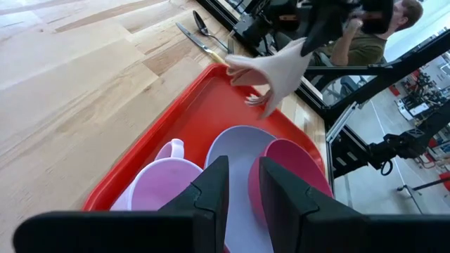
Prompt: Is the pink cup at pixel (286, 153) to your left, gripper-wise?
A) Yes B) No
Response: B)

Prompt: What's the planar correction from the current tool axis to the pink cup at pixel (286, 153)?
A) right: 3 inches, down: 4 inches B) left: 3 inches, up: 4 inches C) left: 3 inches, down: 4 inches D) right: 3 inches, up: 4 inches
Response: A)

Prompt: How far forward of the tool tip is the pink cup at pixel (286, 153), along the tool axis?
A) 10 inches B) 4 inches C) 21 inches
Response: A)

